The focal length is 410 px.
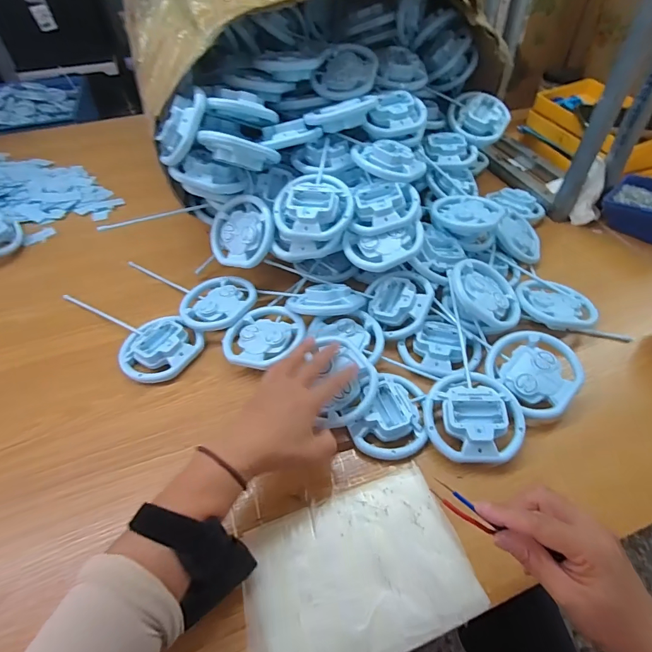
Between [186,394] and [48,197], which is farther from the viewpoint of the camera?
[48,197]

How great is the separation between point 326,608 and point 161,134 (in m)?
0.561

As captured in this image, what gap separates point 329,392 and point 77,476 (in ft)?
0.968

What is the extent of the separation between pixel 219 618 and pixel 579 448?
39.8cm

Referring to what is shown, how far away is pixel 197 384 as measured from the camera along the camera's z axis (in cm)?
53.0

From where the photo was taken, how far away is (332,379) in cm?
44.3

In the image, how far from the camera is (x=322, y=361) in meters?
0.442

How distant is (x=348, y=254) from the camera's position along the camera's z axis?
1.747 ft

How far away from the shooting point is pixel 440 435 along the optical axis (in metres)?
0.443

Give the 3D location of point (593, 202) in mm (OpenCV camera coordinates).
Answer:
(451, -208, 658)

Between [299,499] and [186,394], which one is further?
[186,394]

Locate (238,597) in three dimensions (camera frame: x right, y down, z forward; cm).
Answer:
(-7.6, 24.2, 37.3)

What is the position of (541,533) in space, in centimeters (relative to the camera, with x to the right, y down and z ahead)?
(15.3, 14.5, 28.5)

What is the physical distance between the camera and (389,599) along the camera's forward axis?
1.186 ft

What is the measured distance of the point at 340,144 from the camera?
0.576 m

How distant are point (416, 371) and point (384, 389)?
0.058m

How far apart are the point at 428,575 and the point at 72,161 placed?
127.0cm

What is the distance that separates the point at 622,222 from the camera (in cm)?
65.5

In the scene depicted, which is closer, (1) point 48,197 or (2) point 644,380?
(2) point 644,380

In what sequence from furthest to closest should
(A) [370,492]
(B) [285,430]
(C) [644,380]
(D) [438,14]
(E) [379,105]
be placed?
(D) [438,14], (E) [379,105], (C) [644,380], (A) [370,492], (B) [285,430]

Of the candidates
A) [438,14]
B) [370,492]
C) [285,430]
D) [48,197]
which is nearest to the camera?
[285,430]

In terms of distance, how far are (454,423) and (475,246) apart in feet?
1.000

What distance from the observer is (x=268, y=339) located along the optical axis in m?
0.520
